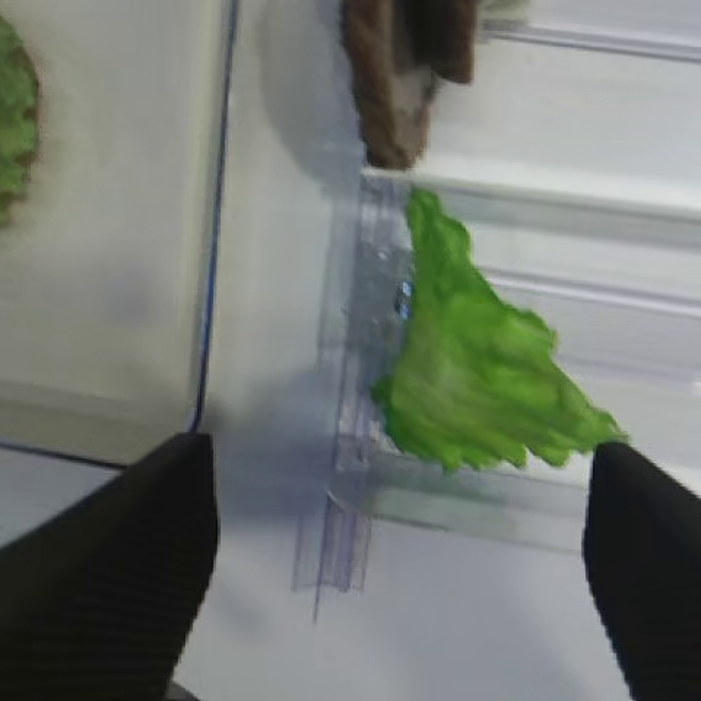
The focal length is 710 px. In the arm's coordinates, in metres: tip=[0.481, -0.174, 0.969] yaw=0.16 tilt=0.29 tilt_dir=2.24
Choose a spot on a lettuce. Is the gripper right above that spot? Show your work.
Lettuce: at (476, 395)
Going straight down, the gripper lands at: (450, 376)
Error right in the image ~ 0.008 m
Error up in the image ~ -0.006 m
Image right, in the arm's axes = (cos(yaw), sin(yaw)) = (cos(0.16), sin(0.16)) = (0.987, 0.159)
Image up, in the arm's axes = (-sin(yaw), cos(yaw)) = (-0.159, 0.987)
Move = error right * image right + error up * image up = 0.008 * (0.987, 0.159) + (-0.006) * (-0.159, 0.987) = (0.009, -0.005) m
Target = tip + move = (0.481, -0.174) + (0.009, -0.005) = (0.490, -0.179) m
Length of the move = sqrt(0.009**2 + (-0.005)**2) = 0.010 m
Lined up (within 0.02 m)? 0.010 < 0.02, so yes
